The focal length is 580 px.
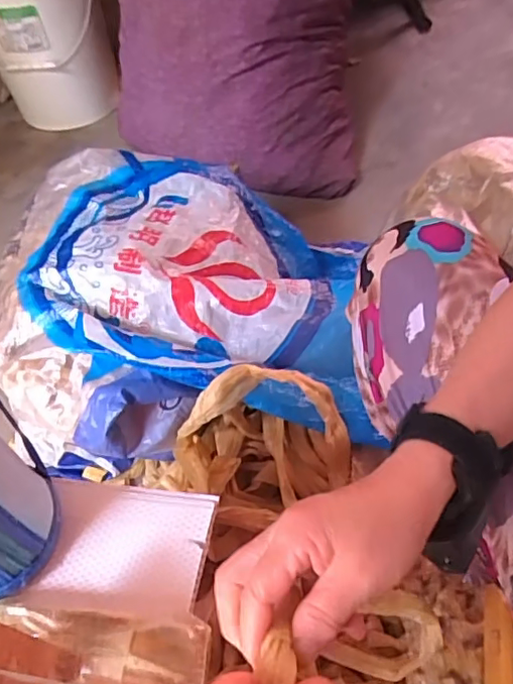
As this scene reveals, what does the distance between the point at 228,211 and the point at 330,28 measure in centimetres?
57.7

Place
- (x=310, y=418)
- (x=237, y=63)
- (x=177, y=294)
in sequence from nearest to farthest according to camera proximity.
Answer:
(x=310, y=418) → (x=177, y=294) → (x=237, y=63)

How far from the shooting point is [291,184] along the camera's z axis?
3.828 ft

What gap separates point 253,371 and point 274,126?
67.2cm

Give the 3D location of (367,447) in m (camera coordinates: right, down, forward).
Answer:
(0.125, 0.119, 0.634)

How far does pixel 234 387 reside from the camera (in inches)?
24.59

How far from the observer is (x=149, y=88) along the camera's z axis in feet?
3.788

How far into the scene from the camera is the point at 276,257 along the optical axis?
2.867ft

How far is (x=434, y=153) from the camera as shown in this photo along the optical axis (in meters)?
1.280

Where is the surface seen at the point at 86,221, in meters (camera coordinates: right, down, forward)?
(-0.212, -0.147, 0.768)

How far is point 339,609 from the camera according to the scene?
0.265m

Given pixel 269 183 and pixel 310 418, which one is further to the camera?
pixel 269 183

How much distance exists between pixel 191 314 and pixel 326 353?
16.3 centimetres

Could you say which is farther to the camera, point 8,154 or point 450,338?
point 8,154

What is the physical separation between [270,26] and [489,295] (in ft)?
2.794

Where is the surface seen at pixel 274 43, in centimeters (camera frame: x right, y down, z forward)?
(3.6, -52.4, 110.4)

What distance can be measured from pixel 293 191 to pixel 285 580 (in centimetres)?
98.8

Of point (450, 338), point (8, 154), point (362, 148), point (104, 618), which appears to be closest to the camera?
point (104, 618)

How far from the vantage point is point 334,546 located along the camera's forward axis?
0.892ft

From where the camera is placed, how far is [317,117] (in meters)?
1.173

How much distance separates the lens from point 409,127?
1.333 meters

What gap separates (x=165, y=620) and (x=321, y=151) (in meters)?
1.017

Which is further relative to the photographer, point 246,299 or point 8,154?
point 8,154
